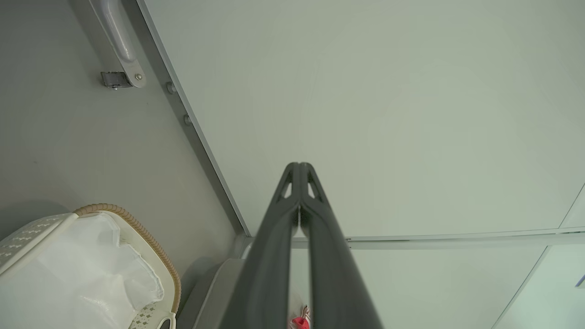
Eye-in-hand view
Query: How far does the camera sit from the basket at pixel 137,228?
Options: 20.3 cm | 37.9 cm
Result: 37.9 cm
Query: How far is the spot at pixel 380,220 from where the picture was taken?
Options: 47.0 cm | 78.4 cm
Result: 78.4 cm
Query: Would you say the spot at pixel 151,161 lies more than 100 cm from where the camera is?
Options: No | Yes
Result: No
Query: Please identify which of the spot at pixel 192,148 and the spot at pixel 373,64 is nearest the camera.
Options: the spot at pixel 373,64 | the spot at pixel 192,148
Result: the spot at pixel 373,64
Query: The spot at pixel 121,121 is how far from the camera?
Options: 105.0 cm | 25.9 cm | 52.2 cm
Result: 52.2 cm
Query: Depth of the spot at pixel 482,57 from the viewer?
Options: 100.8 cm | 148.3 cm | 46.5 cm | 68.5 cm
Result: 46.5 cm
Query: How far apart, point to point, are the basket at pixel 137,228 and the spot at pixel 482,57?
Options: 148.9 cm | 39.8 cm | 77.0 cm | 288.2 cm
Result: 77.0 cm
